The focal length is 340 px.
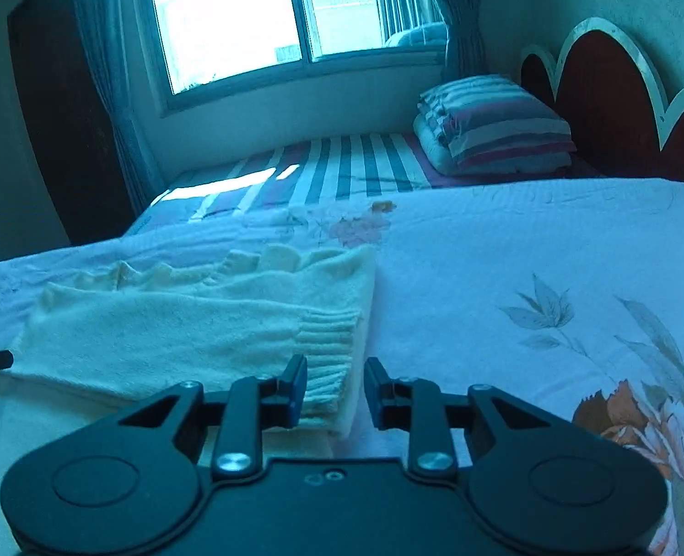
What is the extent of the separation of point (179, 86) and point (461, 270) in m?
2.049

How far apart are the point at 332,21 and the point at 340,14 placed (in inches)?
3.86

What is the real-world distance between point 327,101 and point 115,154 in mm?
1347

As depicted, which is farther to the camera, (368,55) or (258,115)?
(258,115)

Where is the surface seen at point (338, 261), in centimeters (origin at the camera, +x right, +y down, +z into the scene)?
(-0.3, -1.3, 26.8)

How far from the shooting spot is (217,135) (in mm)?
1708

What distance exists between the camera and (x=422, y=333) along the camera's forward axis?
21.1cm

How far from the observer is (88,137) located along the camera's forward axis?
160.9cm

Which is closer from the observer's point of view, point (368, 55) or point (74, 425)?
point (74, 425)

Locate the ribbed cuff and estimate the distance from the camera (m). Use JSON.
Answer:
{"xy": [328, 344], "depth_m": 0.207}

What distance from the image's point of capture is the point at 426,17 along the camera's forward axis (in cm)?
228.7

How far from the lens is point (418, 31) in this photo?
1.645m

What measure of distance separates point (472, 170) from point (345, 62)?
970 millimetres

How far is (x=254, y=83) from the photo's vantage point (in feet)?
5.176

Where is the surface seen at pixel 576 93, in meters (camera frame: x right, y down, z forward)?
(0.948, -0.750, 0.983)

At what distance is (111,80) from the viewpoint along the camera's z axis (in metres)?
1.310

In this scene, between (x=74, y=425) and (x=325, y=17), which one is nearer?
(x=74, y=425)

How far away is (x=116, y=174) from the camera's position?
1772mm
